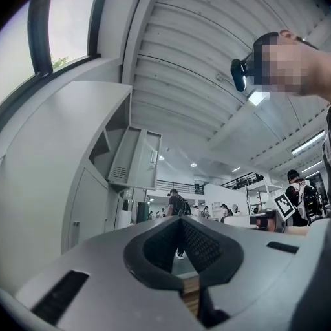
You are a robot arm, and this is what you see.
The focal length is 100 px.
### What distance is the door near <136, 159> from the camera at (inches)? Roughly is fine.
around 22 inches

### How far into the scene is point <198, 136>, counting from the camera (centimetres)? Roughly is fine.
around 211 centimetres

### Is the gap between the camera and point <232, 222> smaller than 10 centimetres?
no

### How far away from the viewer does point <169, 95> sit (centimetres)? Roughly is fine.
around 138 centimetres

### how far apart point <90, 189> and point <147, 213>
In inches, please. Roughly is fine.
around 99 inches

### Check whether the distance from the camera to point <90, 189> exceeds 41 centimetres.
no

